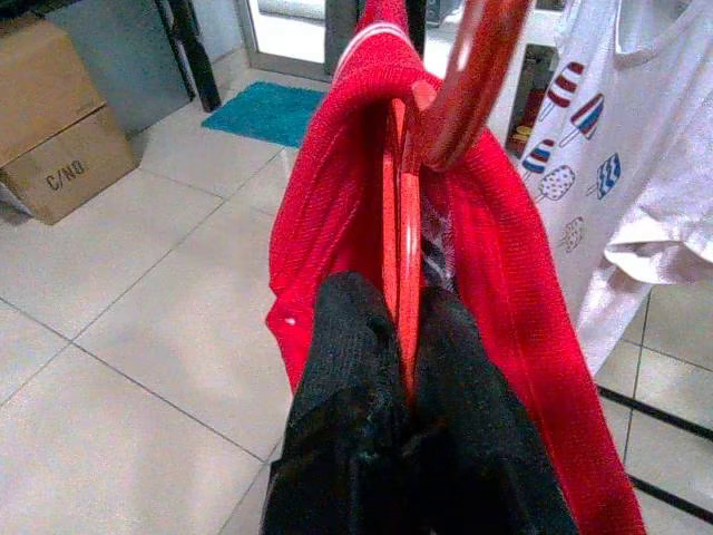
(1) The spot at pixel x=534, y=378 and the spot at pixel x=78, y=376: how much farther off is the second one?
Options: 807 mm | 416 mm
Solution: 807 mm
(2) Quick one: the spot at pixel x=594, y=319 or the spot at pixel x=204, y=518, which is farther out from the camera?
Options: the spot at pixel x=594, y=319 | the spot at pixel x=204, y=518
Solution: the spot at pixel x=204, y=518
(3) how far away is the spot at pixel x=647, y=441 from the camera in this shot
Options: 459 mm | 728 mm | 289 mm | 182 mm
Solution: 728 mm
(4) Judge whether the spot at pixel x=520, y=285 lies more than 62 mm away from the camera.
Options: No | Yes
Solution: Yes
(5) Depth of the spot at pixel x=74, y=484 from the viewer?
Options: 776 mm | 1581 mm
Solution: 776 mm
